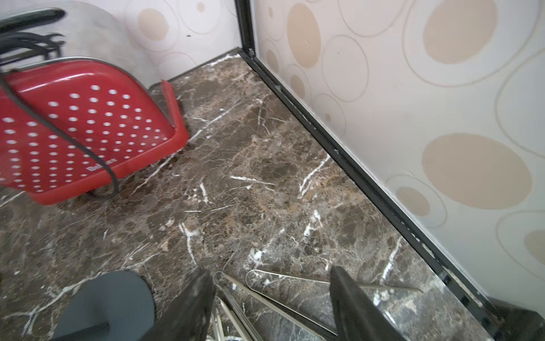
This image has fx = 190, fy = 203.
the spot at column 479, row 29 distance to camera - 176 millimeters
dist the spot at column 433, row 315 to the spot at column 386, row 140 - 241 millimeters
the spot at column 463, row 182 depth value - 254 millimeters
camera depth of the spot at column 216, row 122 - 413 millimeters
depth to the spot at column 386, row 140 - 325 millimeters
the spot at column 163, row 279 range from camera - 290 millimeters
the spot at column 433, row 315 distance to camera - 257 millimeters
